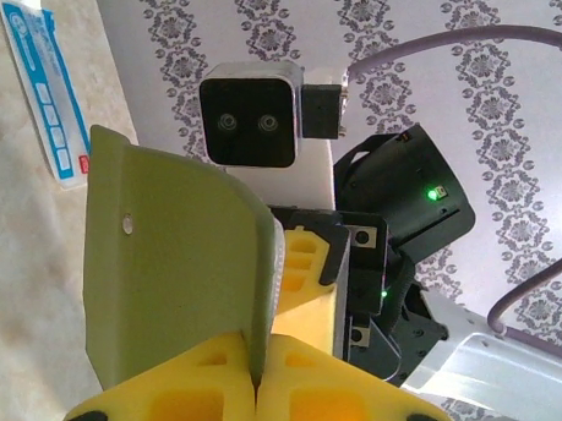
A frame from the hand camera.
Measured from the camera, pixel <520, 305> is 0.714 m away.
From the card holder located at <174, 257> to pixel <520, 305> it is 0.706 m.
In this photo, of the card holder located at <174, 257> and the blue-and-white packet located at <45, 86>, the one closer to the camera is the card holder.
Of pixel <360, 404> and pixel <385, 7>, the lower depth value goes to pixel <360, 404>.
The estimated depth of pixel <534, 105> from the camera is 0.666 m.
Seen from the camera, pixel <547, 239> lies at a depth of 0.696 m.
